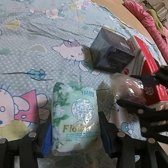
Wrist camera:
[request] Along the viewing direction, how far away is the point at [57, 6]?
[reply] About 0.279m.
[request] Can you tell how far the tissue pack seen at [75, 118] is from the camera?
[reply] About 0.096m.
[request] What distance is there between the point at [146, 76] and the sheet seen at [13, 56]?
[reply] About 0.228m.
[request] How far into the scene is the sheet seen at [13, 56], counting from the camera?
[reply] About 0.142m.
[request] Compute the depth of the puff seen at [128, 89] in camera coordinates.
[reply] About 0.166m.
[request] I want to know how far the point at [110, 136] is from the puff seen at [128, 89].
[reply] About 0.111m.
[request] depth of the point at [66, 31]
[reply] About 0.239m.
